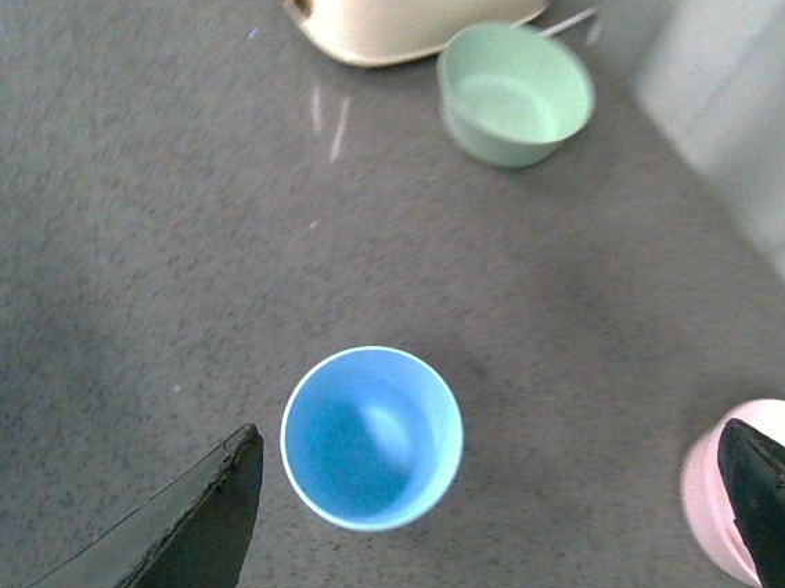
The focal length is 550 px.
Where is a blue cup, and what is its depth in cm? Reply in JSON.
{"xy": [370, 432], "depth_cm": 32.3}
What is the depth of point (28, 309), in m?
0.313
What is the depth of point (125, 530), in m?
0.071
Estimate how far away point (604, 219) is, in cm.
44.8
